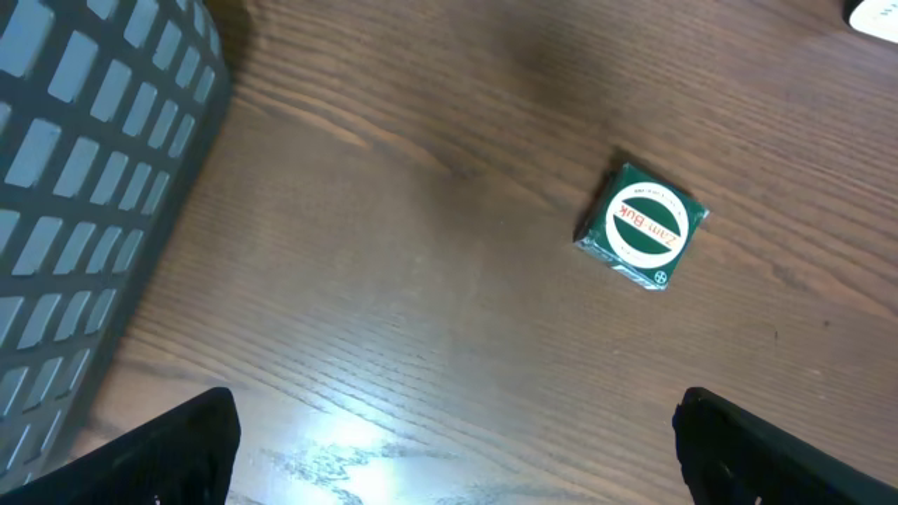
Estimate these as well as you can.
> Are the gripper fingertips closer than 10 cm to the small dark green square pack at pixel (644, 226)?
no
> Aligning with the grey plastic basket at pixel (84, 167). Lateral correction? Vertical correction?
left by 16.1 cm, then up by 1.9 cm
> From the fingertips, how far forward (along the gripper axis) is the grey plastic basket at pixel (84, 167)?
12.3 cm
